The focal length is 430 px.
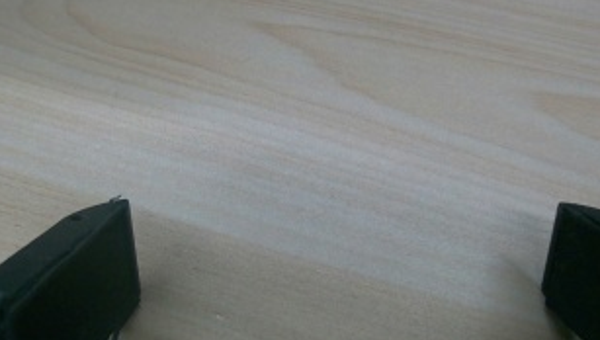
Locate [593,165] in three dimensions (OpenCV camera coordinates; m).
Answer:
(0.080, -0.001, 0.114)

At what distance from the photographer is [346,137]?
0.118m

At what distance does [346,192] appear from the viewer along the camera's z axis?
11.0cm

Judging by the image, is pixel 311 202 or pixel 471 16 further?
pixel 471 16

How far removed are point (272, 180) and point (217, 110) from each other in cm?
2.8

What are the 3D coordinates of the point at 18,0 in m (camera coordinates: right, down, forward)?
(-0.095, -0.057, 0.145)

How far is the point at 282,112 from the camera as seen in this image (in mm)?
123

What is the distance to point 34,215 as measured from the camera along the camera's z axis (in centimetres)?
10.7

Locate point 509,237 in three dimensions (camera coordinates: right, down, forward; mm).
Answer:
(52, 17, 104)

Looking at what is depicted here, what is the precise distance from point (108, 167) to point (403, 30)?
0.324 feet

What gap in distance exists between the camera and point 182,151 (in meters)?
0.116

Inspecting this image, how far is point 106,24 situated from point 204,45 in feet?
0.112

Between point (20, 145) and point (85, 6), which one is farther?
point (85, 6)

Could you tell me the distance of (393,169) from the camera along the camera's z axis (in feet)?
0.373

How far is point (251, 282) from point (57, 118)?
74 millimetres

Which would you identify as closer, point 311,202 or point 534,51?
point 311,202

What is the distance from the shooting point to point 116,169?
0.113 meters

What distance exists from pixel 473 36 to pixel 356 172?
0.065 m

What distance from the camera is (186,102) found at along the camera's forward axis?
0.407 ft

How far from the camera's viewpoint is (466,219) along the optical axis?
0.106m

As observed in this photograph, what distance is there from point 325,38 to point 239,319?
8.9cm
